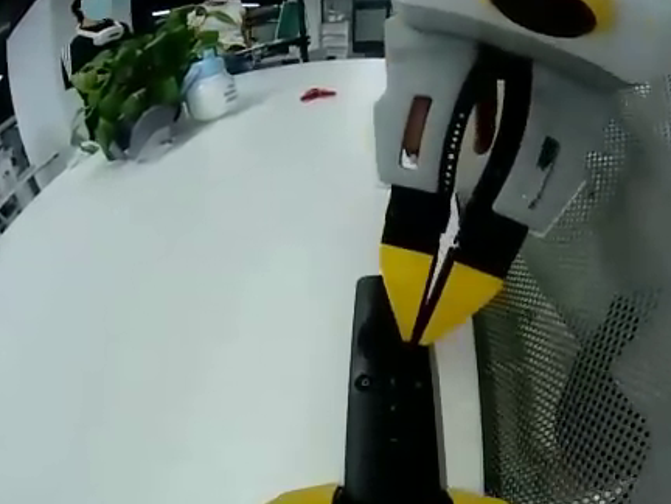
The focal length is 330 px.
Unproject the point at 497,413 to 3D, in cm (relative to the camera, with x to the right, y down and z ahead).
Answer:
(8.1, 8.0, 13.6)

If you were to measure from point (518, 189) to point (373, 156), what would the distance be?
26.9 cm

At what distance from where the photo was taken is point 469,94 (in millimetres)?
100

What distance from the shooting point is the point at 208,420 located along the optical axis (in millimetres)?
146

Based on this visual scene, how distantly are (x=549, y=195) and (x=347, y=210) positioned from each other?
0.186 metres

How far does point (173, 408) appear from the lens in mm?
153

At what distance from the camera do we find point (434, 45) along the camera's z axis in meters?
0.094

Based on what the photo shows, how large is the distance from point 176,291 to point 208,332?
5.6 cm

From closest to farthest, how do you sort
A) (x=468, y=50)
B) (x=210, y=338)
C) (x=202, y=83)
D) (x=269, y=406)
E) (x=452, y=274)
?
1. (x=468, y=50)
2. (x=452, y=274)
3. (x=269, y=406)
4. (x=210, y=338)
5. (x=202, y=83)

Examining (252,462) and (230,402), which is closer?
(252,462)

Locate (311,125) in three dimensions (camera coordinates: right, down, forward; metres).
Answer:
(-0.042, -0.193, 0.474)

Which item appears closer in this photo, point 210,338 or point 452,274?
point 452,274

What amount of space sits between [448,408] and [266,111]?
23.97 inches

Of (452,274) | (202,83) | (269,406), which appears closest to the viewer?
(452,274)

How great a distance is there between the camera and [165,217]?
319 millimetres

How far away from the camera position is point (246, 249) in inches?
9.81

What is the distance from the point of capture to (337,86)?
0.714 m

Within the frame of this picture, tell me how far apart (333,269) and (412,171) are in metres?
0.114

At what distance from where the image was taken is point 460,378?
14.4 cm

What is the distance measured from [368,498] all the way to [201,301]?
0.550ft

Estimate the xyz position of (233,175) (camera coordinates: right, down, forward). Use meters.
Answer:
(-0.120, -0.093, 0.366)

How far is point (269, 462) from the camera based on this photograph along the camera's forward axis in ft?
0.415

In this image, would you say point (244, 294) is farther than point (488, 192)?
Yes
